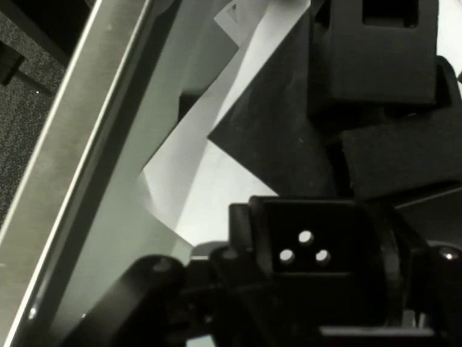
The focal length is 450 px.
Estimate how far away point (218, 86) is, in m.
0.222
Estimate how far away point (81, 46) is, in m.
0.148
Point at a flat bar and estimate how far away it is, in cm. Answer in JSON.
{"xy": [432, 145], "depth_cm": 19.3}
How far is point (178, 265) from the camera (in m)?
0.120
